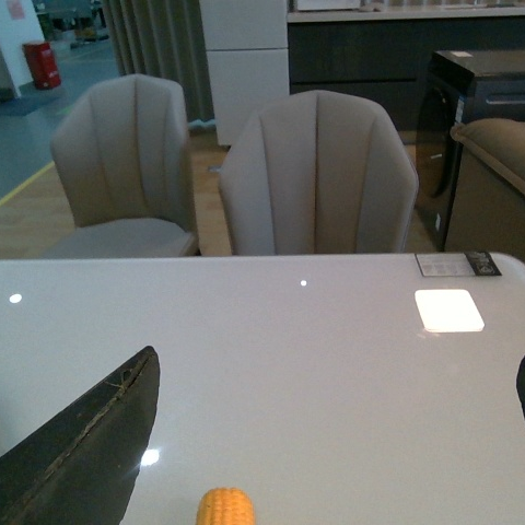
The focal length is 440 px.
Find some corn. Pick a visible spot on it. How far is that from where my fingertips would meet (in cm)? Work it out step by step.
Where the fingertips would meet: pixel (336, 365), depth ≈ 10.0 cm
Corn: pixel (222, 505), depth ≈ 36.5 cm
Ahead = object depth - fingertip depth = 36.5 - 10.0 = 26.5 cm
Right of the fingertips ≈ -7.5 cm
Down from the fingertips ≈ 17.8 cm
Distance = sqrt(ahead^2 + right^2 + down^2) = sqrt(26.5^2 + (-7.5)^2 + 17.8^2) = 32.8 cm
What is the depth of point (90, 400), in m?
0.079
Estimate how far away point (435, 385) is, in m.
0.563
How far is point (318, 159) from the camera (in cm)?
103.0
